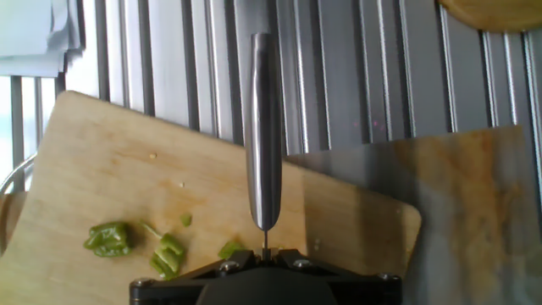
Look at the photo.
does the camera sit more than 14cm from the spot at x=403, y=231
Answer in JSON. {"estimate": true}
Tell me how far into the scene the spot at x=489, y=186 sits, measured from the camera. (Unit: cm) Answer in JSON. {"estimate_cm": 35.5}
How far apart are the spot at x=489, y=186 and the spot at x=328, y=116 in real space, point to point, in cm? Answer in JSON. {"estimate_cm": 16.2}
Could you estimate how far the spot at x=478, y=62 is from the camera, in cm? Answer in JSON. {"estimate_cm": 36.2}
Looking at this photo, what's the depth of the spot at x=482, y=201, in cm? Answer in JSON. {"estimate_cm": 35.4}
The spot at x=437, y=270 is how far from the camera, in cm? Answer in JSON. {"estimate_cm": 35.0}
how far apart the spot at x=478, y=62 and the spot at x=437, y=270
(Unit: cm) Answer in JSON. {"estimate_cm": 19.8}
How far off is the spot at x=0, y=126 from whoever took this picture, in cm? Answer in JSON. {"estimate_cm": 34.9}
